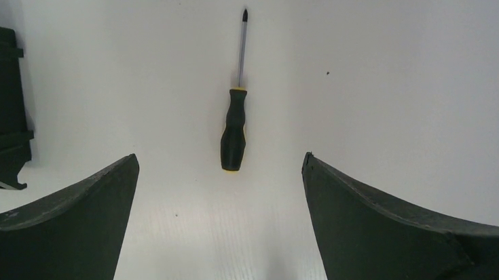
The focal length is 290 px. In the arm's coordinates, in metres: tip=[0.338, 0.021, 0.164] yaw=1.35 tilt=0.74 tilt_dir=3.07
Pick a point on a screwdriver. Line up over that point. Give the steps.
Screwdriver: at (233, 143)
Spot straight below the gripper: (239, 121)
Gap right in the picture ≈ -0.006 m
Gap up in the picture ≈ -0.021 m
Picture right, in the arm's axes = (cos(yaw), sin(yaw)) = (cos(1.35), sin(1.35)) = (0.219, 0.976)
Picture up, in the arm's axes = (-sin(yaw), cos(yaw)) = (-0.976, 0.219)
Move = gap right × picture right + gap up × picture up = -0.006 × (0.219, 0.976) + (-0.021) × (-0.976, 0.219) = (0.019, -0.010) m
New position = tip + move = (0.338, 0.021) + (0.019, -0.010) = (0.357, 0.011) m
Length of the move = √(0.019² + (-0.010)²) = 0.021 m
Already lined up (within 0.02 m)? 0.021 ≥ 0.02, so no
